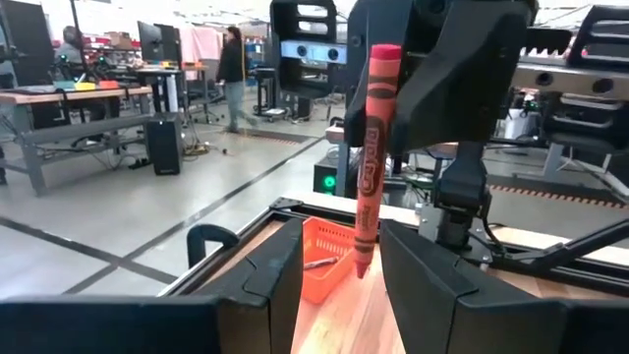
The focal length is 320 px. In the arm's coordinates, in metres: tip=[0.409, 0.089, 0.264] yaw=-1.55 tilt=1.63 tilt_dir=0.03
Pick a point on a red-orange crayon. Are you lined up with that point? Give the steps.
Red-orange crayon: pixel (369, 147)
Spot straight below the gripper: (345, 235)
Error right in the picture ≈ 0.006 m
Error up in the picture ≈ 0.001 m
Picture right, in the arm's axes = (cos(yaw), sin(yaw)) = (cos(-1.55), sin(-1.55)) = (0.021, -1.000)
Picture up, in the arm's axes = (-sin(yaw), cos(yaw)) = (1.000, 0.021)
Move = error right * picture right + error up * picture up = 0.006 * (0.021, -1.000) + 0.001 * (1.000, 0.021) = (0.001, -0.006) m
New position = tip + move = (0.409, 0.089) + (0.001, -0.006) = (0.410, 0.083) m
Length of the move = sqrt(0.001^2 + (-0.006)^2) = 0.006 m
Lined up (within 0.02 m)? 0.006 < 0.02, so yes
